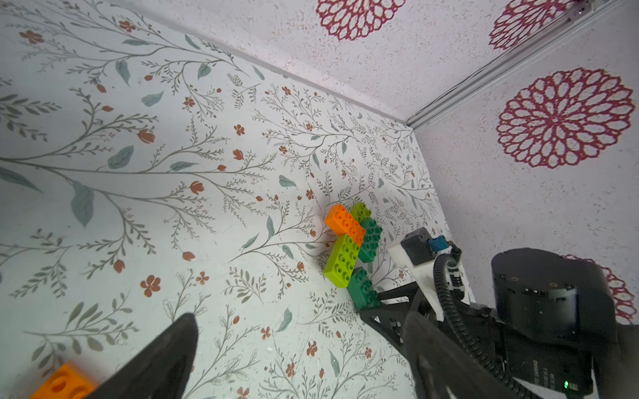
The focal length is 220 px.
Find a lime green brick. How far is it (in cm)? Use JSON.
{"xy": [340, 265], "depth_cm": 31.2}
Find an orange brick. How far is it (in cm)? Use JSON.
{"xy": [340, 220], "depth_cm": 33.8}
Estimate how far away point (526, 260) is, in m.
0.204
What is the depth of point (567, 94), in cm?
51.9
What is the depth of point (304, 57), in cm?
47.7
